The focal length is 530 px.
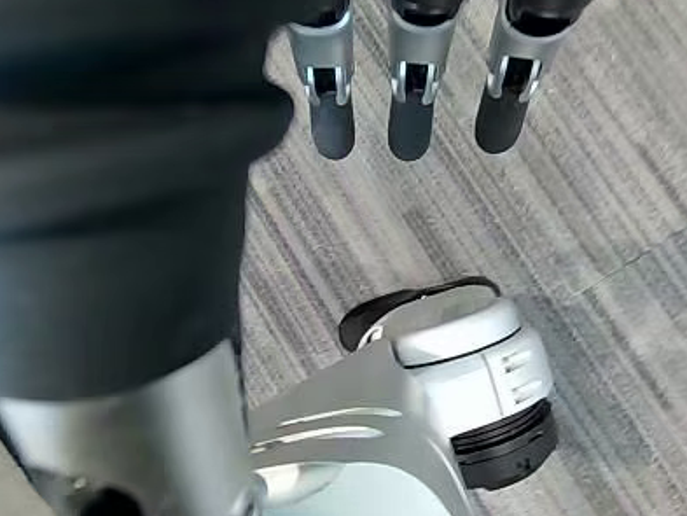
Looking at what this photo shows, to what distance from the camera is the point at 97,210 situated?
52mm

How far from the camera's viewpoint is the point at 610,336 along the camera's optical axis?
0.554m

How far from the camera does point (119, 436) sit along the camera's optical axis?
0.211 ft

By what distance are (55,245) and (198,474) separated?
0.035m

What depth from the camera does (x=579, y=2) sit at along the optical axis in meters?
0.111

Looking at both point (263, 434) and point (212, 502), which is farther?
point (263, 434)

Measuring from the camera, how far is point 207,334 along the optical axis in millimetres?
65

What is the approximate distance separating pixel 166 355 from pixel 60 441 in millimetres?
16

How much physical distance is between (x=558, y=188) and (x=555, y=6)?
1.650ft

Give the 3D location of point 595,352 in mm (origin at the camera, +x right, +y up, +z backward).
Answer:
(275, -103, -557)

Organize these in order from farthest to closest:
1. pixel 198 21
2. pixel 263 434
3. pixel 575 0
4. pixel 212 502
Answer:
1. pixel 263 434
2. pixel 575 0
3. pixel 212 502
4. pixel 198 21

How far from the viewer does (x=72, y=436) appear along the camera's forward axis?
0.063 m

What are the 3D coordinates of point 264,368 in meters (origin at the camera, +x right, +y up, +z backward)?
(-0.093, -0.132, -0.631)

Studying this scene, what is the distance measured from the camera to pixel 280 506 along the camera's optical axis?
0.433ft

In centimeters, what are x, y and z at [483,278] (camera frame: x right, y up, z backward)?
(15.7, -2.4, -58.0)

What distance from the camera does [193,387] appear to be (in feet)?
0.218

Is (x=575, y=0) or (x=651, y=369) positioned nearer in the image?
(x=575, y=0)

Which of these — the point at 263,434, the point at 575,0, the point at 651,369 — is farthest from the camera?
the point at 651,369

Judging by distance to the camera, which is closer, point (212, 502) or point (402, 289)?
point (212, 502)

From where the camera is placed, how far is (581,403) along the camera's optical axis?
557 mm

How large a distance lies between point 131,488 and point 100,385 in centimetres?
1.5

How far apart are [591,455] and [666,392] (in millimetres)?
105
